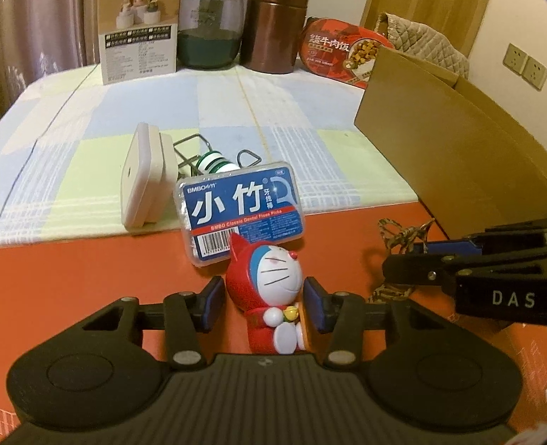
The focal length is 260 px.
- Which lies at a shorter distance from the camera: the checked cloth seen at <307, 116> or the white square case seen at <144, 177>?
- the white square case
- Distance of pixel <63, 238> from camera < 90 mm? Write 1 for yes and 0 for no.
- 0
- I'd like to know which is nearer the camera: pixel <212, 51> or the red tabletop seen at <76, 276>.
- the red tabletop seen at <76, 276>
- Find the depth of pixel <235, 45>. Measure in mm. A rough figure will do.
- 396 mm
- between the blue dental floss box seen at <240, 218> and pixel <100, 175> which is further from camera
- pixel <100, 175>
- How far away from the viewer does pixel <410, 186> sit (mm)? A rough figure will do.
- 285 mm
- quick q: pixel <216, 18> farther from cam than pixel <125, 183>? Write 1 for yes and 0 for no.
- 1
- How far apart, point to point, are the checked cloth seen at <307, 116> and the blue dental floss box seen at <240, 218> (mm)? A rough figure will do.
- 240 mm
